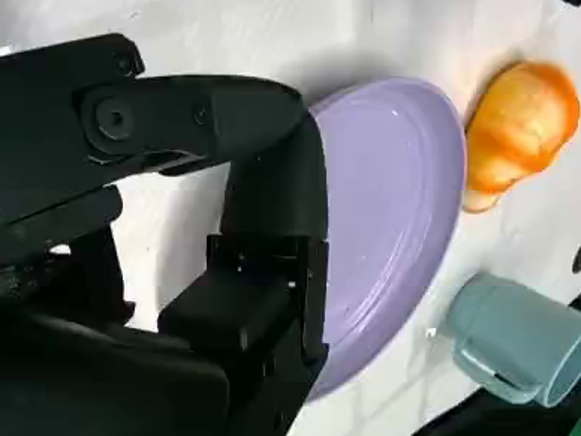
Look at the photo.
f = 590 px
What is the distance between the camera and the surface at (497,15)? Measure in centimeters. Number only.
36.6
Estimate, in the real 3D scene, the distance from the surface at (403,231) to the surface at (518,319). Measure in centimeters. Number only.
15.5
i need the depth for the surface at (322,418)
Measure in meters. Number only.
0.428
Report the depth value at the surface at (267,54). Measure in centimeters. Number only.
25.5
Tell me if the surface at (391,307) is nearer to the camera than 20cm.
nope
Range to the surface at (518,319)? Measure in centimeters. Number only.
46.7
